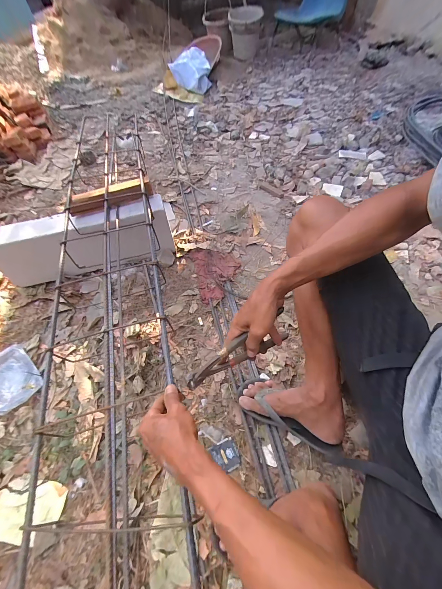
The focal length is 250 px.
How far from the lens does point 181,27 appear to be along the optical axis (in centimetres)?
202.2

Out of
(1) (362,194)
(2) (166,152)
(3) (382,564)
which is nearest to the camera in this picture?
(3) (382,564)

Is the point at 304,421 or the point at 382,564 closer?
the point at 382,564

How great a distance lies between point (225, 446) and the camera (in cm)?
60.5

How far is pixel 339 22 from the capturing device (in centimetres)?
154.1

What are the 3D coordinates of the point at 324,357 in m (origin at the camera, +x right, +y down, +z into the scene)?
(0.216, 0.132, 0.515)

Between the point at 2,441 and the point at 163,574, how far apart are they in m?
0.503

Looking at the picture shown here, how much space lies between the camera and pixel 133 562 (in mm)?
494

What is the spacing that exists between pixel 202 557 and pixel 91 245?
2.855 ft

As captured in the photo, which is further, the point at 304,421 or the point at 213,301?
the point at 213,301

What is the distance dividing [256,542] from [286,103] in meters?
1.890

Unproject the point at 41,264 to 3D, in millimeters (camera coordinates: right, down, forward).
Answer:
(-595, -98, 818)

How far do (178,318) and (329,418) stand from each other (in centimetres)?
50.2

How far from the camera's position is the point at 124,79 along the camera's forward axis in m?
1.718

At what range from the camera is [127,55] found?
5.978ft

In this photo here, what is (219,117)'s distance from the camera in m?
1.527

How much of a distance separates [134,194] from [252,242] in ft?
1.507

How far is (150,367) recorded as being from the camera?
0.714 m

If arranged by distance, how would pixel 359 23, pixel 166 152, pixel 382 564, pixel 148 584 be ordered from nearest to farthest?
pixel 382 564 → pixel 148 584 → pixel 166 152 → pixel 359 23

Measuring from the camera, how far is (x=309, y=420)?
535mm

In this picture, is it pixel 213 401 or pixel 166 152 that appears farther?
pixel 166 152

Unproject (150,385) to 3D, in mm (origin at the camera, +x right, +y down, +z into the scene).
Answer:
(-198, 255, 694)

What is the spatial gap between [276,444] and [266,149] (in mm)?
1354
